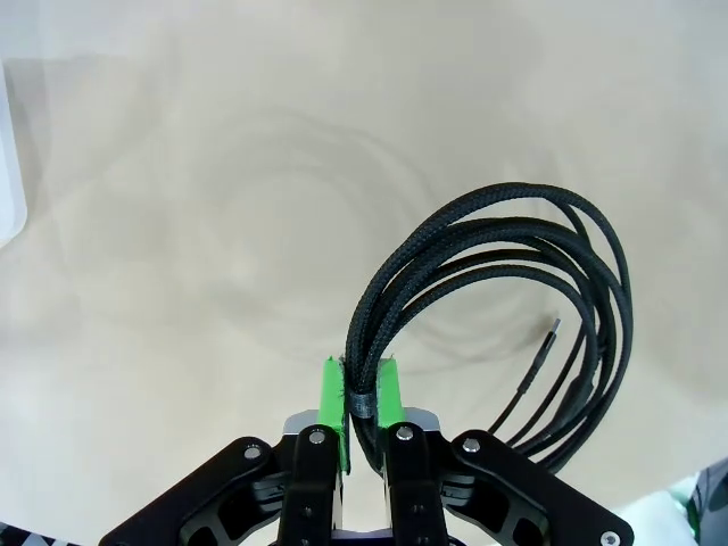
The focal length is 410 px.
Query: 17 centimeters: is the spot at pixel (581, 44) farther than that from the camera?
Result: Yes.
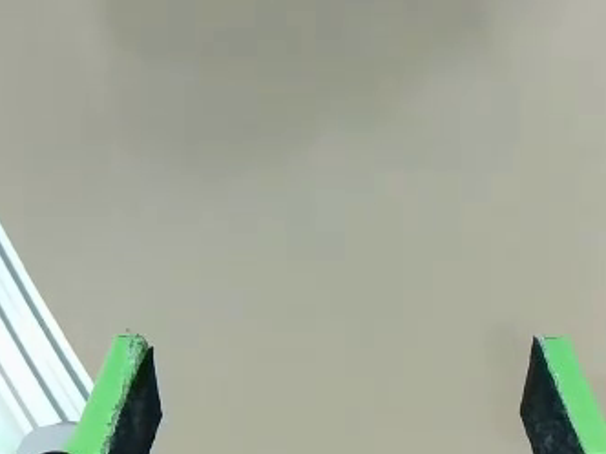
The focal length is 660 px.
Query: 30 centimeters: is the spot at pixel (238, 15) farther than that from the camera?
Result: Yes.
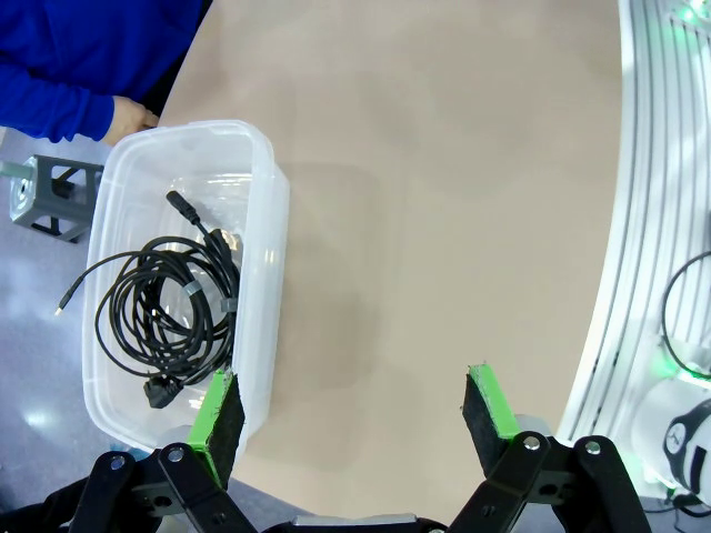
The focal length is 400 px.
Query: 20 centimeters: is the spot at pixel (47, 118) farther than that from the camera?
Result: Yes.
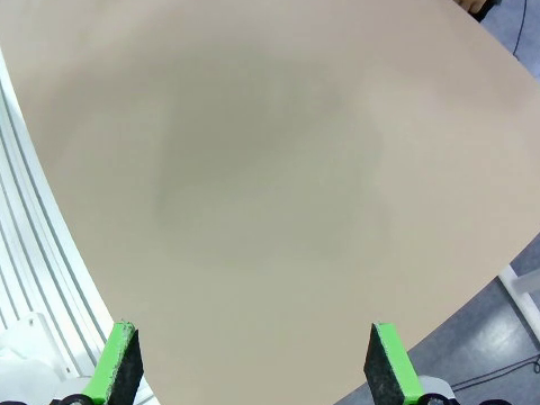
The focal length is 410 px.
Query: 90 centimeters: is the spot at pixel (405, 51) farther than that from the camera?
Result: No.
